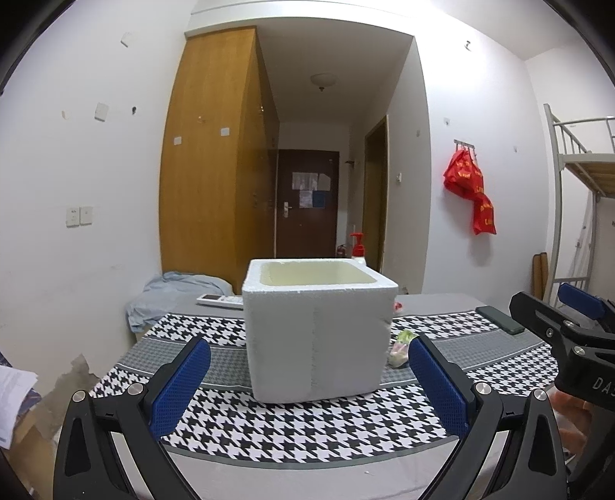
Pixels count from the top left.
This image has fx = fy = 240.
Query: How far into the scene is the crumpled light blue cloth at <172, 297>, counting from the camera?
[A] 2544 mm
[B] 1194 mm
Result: B
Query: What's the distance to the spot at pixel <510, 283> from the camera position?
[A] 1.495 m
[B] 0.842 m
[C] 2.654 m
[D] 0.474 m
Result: A
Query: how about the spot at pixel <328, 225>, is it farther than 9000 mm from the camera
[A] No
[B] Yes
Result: A
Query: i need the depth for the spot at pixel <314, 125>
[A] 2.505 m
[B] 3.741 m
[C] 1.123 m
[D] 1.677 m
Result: B
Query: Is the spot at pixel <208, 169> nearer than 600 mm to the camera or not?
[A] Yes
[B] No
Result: B
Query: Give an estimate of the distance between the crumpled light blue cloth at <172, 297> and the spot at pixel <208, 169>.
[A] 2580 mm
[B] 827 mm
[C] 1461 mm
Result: B
